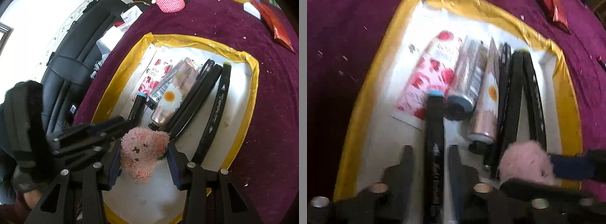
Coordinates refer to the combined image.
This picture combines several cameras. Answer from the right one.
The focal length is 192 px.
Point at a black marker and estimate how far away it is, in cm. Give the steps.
Location: (434, 172)
Edge pixels: (423, 183), (444, 183)
Size in the image = 444 - 423 = 21 px
True size ≈ 1.3 cm
Depth = focal length * true size / size in the image = 192 * 1.3 / 21 = 11.9 cm
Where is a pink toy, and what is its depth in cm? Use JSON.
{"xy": [525, 163], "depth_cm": 9.6}
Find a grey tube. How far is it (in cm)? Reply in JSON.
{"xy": [466, 83], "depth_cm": 15.5}
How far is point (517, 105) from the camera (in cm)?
17.0
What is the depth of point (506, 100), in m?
0.17
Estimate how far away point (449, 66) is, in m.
0.16
